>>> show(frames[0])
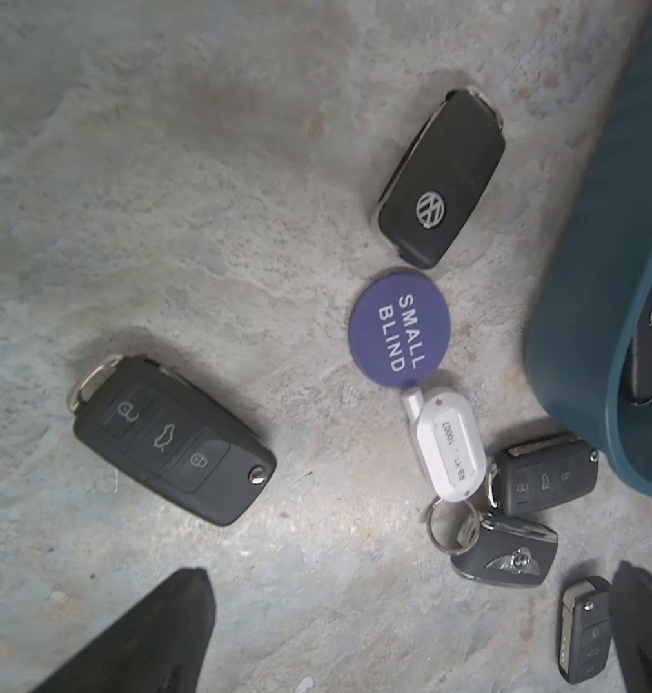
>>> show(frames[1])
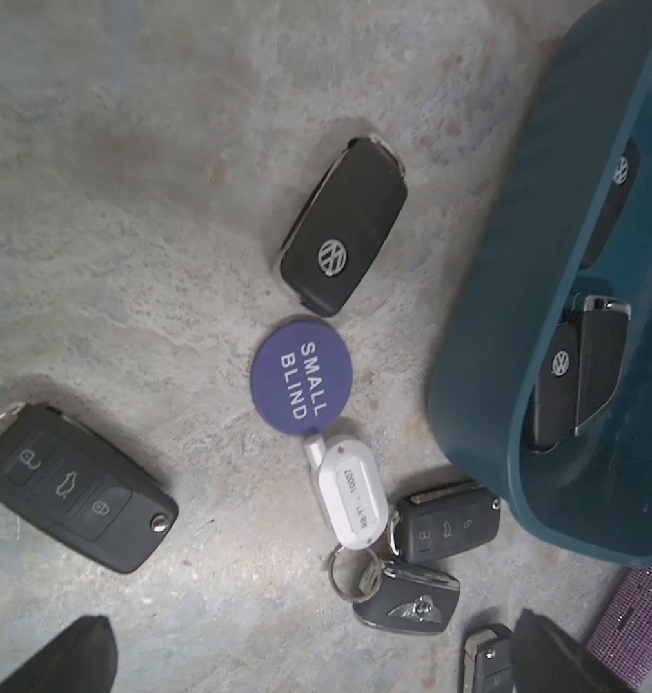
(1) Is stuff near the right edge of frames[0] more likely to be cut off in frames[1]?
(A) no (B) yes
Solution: (A)
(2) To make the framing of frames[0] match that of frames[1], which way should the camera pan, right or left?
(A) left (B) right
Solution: (B)
